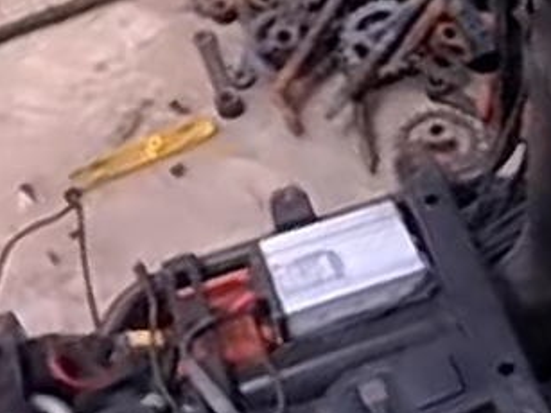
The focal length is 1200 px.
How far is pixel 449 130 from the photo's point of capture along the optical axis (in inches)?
48.38

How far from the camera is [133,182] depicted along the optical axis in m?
1.27

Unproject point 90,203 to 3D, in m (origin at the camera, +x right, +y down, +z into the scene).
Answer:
(-0.183, -0.004, 1.252)

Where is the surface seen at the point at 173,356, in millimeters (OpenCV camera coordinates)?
(-65, 98, 812)

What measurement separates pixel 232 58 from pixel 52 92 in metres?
0.20

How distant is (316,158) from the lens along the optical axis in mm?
1243

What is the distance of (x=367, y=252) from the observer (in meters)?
0.83

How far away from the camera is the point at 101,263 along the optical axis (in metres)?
1.21

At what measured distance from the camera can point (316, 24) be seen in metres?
1.30

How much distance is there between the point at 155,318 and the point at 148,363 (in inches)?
1.37

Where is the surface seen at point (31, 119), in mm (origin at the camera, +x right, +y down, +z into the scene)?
(-262, -96, 1361)

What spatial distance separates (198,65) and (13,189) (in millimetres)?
234

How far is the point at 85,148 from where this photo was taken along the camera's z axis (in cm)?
132.8

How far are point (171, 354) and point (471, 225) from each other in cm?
21.8

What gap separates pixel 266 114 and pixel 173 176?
11.8 cm

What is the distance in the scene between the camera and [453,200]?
32.50 inches

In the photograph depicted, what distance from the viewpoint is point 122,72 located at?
53.96 inches
